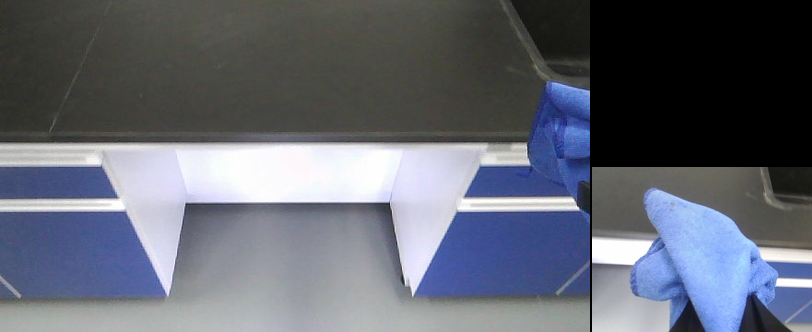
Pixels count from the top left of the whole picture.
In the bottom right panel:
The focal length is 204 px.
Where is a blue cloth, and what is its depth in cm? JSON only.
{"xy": [707, 275], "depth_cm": 10.2}
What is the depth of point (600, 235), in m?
0.41
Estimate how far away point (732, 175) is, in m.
0.58
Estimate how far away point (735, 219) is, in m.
0.47
